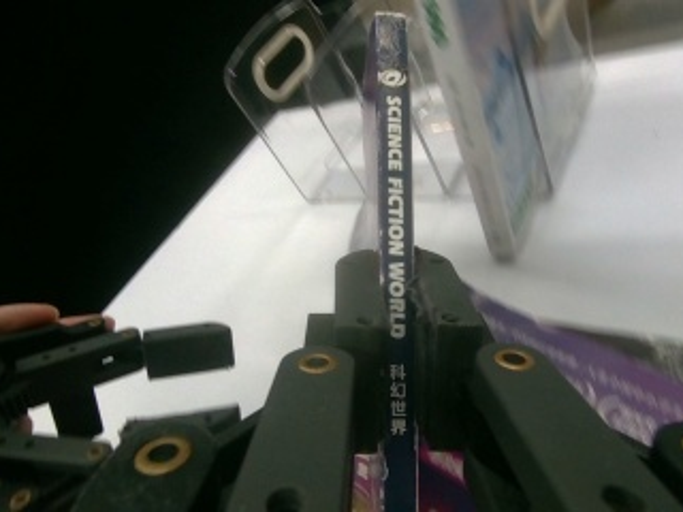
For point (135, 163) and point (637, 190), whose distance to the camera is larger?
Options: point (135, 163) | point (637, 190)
point (135, 163)
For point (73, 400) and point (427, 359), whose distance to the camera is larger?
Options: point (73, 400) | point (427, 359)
point (73, 400)
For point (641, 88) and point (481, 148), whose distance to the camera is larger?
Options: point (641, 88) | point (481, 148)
point (641, 88)
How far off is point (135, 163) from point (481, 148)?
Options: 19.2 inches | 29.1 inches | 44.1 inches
44.1 inches
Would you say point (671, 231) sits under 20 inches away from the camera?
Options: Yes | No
Yes
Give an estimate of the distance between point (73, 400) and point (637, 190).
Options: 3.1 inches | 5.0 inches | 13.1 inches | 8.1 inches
13.1 inches
